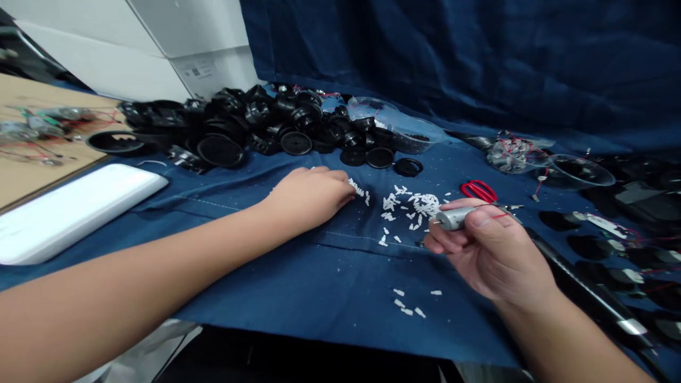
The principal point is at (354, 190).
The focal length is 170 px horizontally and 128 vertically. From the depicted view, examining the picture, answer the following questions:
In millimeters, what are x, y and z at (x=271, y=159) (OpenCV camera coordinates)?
(-161, -80, 325)

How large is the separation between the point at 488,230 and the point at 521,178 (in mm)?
486

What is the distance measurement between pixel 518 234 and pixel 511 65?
435 millimetres

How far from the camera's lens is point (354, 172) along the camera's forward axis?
13.31 inches

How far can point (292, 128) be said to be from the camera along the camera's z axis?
1.004 feet

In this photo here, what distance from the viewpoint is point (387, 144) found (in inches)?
15.77

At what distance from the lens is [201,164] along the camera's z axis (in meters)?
0.249

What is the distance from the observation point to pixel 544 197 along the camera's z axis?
1.399 ft

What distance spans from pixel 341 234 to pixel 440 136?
19.61 inches

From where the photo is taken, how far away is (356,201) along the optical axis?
0.295m

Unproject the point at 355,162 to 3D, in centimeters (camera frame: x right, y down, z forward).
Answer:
(0.3, -7.9, 35.8)

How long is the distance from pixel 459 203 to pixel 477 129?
0.480 meters

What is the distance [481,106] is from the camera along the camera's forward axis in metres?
0.412

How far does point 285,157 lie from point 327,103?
330mm

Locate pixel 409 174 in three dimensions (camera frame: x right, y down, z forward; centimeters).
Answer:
(11.9, -4.5, 36.3)

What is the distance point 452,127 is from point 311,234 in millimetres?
548

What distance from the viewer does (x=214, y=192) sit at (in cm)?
24.4

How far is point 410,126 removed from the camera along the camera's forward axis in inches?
21.22
